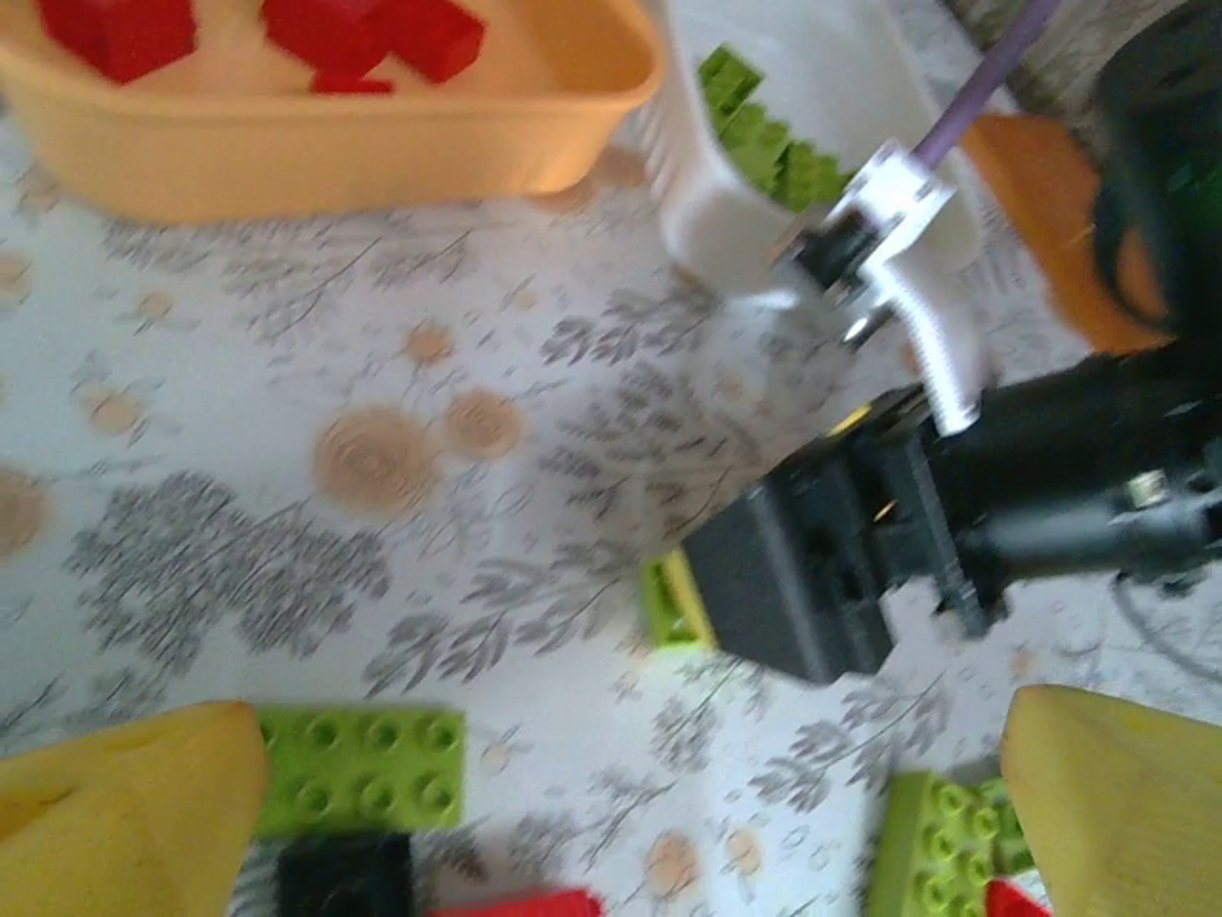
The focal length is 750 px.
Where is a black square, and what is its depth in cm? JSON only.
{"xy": [350, 874], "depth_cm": 18.0}
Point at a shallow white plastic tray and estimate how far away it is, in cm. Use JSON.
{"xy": [842, 77], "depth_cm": 45.5}
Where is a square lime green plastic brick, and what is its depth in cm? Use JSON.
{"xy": [367, 768], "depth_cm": 20.1}
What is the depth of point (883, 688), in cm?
29.7
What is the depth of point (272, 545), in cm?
22.8
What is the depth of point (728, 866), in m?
0.241
